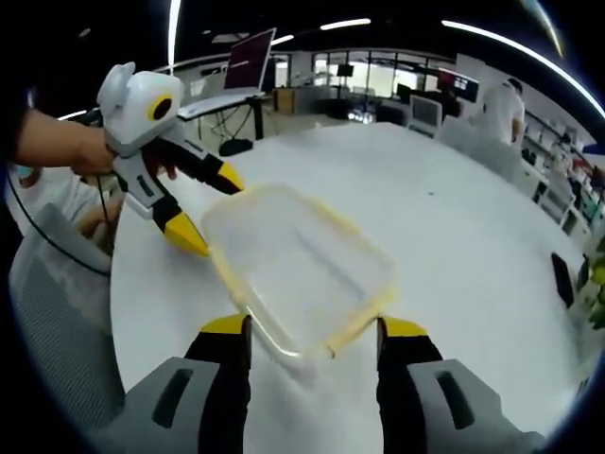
Distance of the surface at <426, 307> from camera < 400 millimetres? (yes/no)
Yes

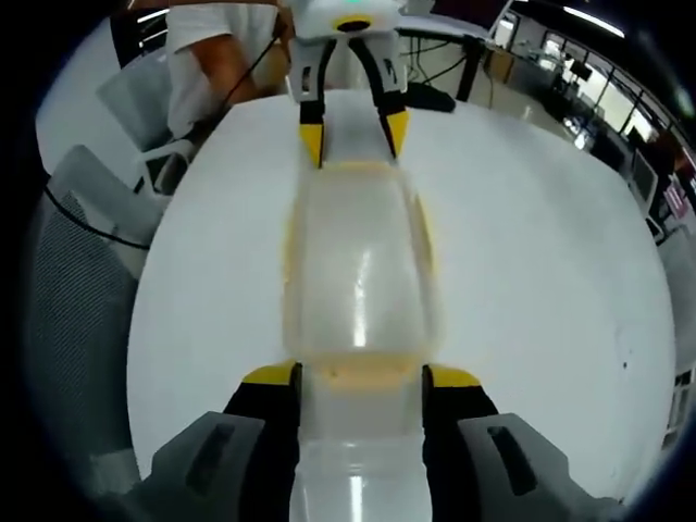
Distance of the surface at <261, 123> from camera < 170 millimetres? (yes/no)
No

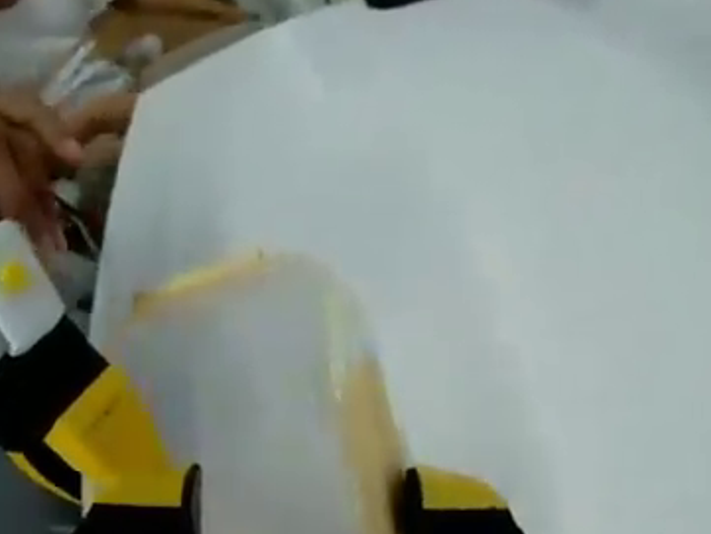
Distance of the surface at <83, 406> from camera < 37 millimetres? (yes/no)
No

